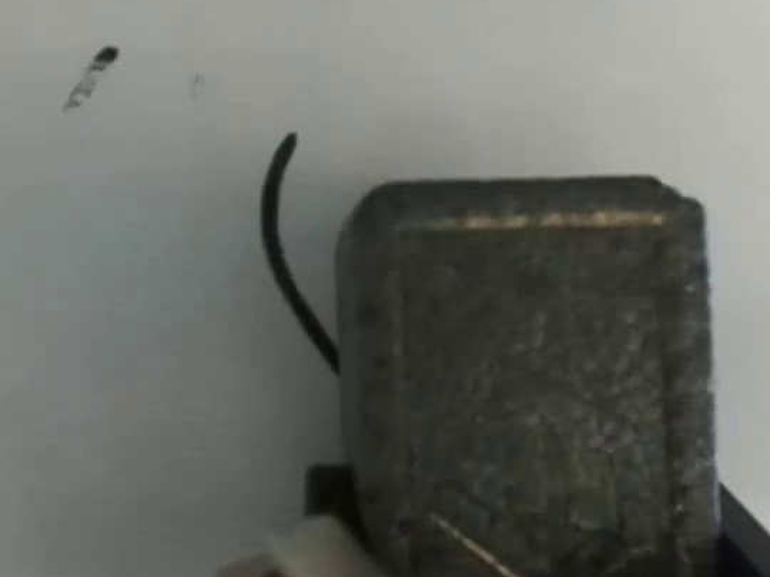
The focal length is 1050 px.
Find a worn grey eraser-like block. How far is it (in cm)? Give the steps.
Pixel: (525, 316)
Endpoints: (357, 479), (713, 465)
Size in the image = sqrt((713 - 357)^2 + (479 - 465)^2) = 356 px
Real size: about 4.7 cm
Depth = focal length * real size / size in the image = 1050 * 4.7 / 356 = 13.9 cm
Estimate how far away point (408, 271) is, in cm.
13.7
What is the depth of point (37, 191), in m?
0.174
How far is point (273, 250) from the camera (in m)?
0.177
